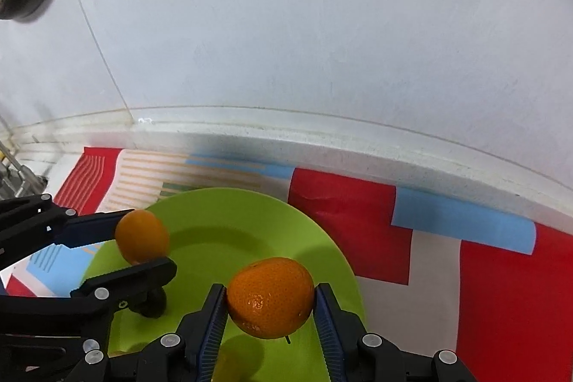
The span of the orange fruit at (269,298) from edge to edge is 37 mm.
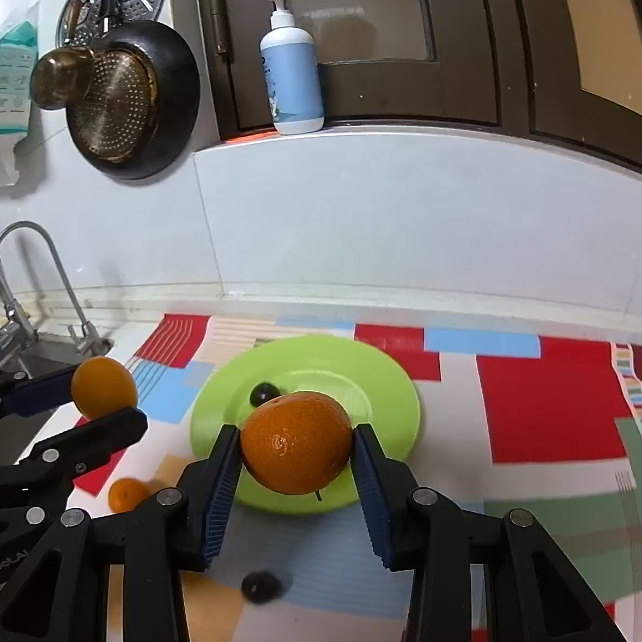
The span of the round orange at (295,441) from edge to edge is 38 mm.
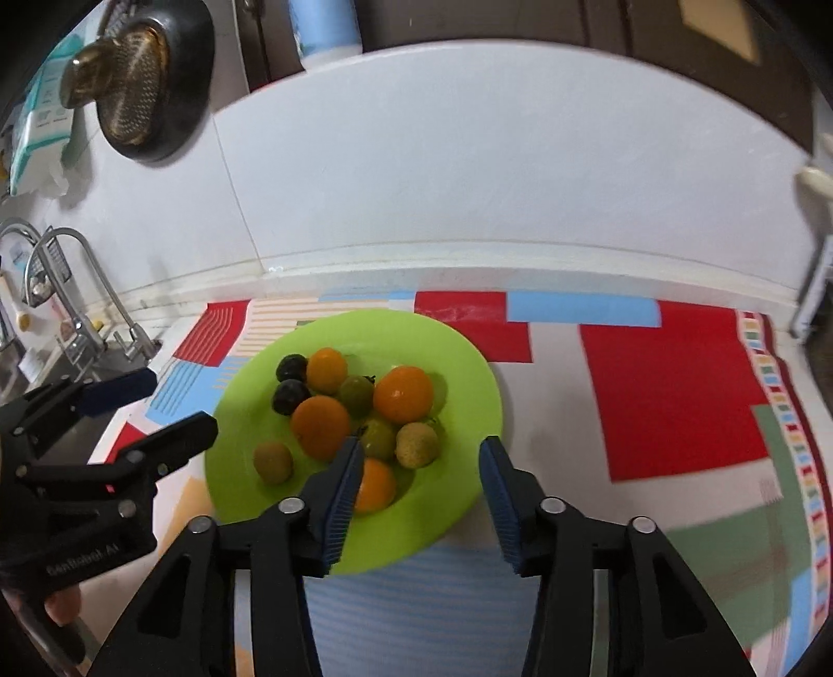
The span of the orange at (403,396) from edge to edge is 37 mm.
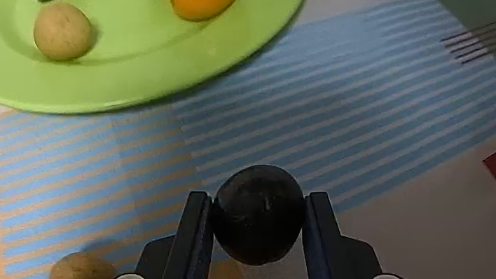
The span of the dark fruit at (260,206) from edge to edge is 25 mm.
